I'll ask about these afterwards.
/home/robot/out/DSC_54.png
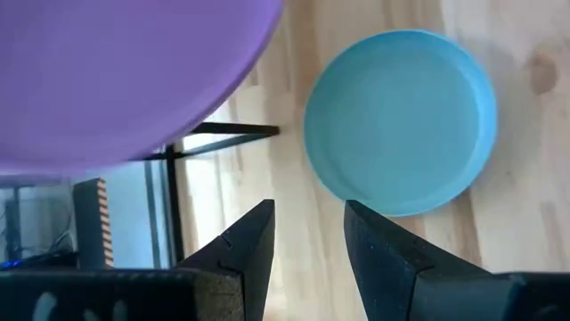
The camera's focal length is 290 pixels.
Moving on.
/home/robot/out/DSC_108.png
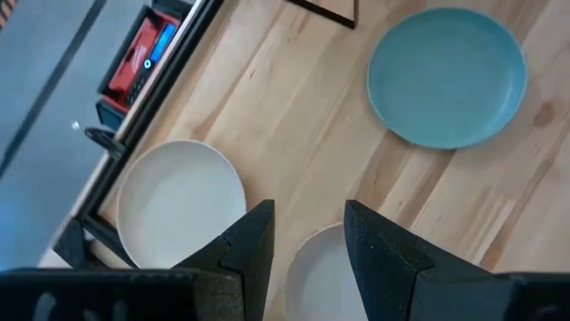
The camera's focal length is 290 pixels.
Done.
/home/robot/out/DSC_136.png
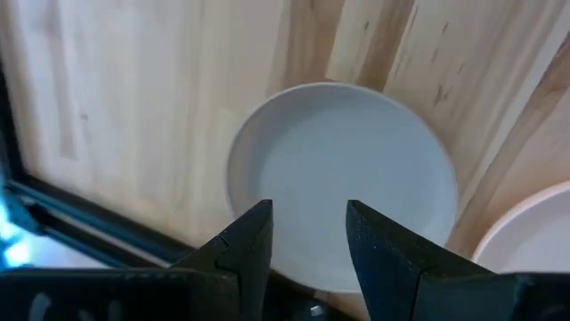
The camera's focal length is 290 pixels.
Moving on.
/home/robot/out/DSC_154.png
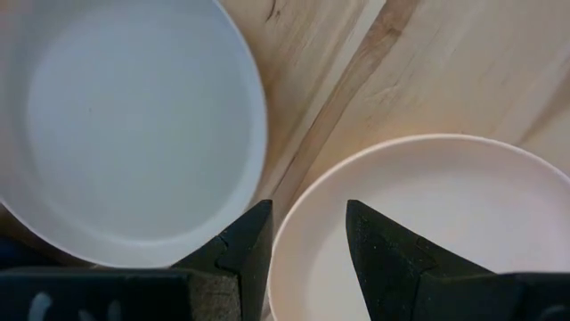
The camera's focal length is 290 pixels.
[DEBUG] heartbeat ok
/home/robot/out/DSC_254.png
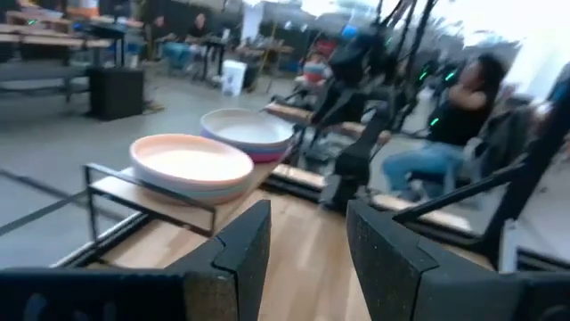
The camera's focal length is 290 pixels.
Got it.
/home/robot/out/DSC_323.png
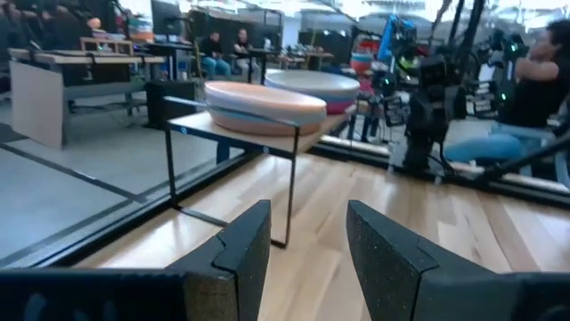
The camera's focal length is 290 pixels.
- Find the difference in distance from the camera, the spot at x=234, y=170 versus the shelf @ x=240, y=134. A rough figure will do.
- ~248mm.
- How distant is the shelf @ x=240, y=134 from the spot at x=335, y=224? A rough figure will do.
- ~217mm.
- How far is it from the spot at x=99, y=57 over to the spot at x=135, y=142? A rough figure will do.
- ~905mm.
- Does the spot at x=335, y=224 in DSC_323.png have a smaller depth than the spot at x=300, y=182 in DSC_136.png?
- No.
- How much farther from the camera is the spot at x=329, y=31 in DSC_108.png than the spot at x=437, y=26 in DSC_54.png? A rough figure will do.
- 137mm.
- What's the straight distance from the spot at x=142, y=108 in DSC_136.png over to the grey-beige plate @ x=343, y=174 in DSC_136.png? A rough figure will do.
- ~205mm.
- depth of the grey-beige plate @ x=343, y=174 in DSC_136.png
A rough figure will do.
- ~240mm.
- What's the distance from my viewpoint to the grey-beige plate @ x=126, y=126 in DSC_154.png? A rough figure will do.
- ~181mm.
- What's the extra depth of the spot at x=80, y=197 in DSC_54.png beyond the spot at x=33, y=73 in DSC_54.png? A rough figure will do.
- ~2230mm.
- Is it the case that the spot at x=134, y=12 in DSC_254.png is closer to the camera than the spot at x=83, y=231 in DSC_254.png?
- No.
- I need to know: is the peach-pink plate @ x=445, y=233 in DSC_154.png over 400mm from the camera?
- No.
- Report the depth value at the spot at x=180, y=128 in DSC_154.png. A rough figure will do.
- ~177mm.
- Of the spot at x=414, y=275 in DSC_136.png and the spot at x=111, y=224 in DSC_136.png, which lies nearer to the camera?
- The spot at x=414, y=275 in DSC_136.png.
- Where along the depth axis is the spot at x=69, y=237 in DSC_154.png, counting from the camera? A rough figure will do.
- ~194mm.
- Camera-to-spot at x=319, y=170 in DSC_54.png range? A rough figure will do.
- ~330mm.
